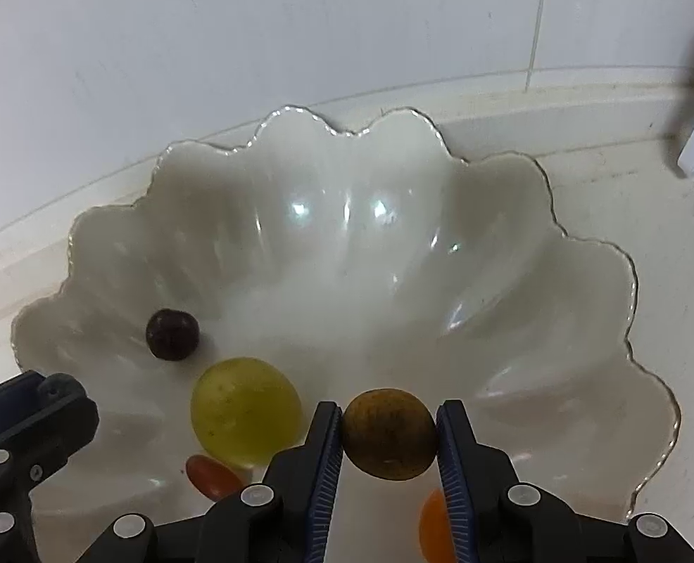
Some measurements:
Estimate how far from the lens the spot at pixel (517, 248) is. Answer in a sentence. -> The image puts the spot at pixel (517, 248) at a depth of 180 mm.
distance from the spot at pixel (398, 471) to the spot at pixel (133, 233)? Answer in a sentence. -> In the real scene, the spot at pixel (398, 471) and the spot at pixel (133, 233) are separated by 181 mm, point to point.
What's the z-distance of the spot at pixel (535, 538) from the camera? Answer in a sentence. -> Along the camera's viewing axis, the spot at pixel (535, 538) is 60 mm out.
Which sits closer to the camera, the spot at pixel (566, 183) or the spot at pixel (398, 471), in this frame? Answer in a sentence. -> Of the spot at pixel (566, 183) and the spot at pixel (398, 471), the lower depth value goes to the spot at pixel (398, 471).
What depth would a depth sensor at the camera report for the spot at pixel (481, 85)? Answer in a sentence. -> From where the picture was taken, the spot at pixel (481, 85) is about 234 mm away.
